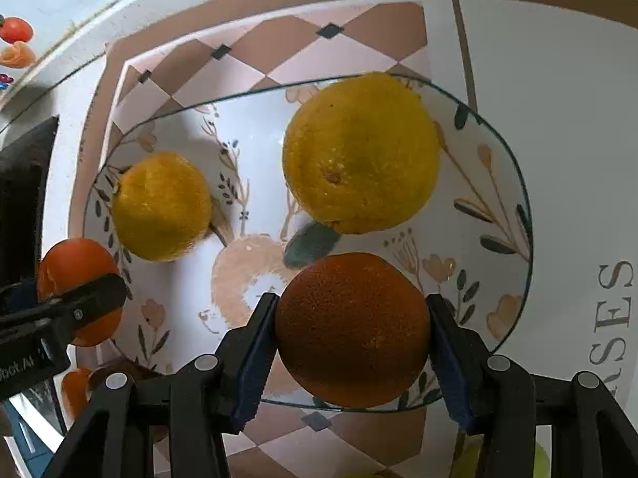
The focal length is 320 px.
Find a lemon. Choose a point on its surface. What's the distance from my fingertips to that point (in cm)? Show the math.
Where the fingertips would meet: pixel (354, 306), depth ≈ 12.9 cm
Lemon: pixel (360, 157), depth ≈ 9.7 cm
Forward = object depth - fingertip depth = 9.7 - 12.9 = -3.2 cm
Right of the fingertips ≈ 0.2 cm
Down from the fingertips ≈ -5.5 cm
Total distance = √(forward² + right² + down²) = √((-3.2)² + 0.2² + (-5.5)²) = 6.4 cm
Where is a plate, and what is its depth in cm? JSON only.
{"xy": [467, 249], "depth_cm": 14.0}
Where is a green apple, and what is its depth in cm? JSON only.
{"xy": [463, 468], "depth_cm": 11.1}
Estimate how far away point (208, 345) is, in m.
0.161
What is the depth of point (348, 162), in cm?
9.8
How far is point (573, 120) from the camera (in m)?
0.144
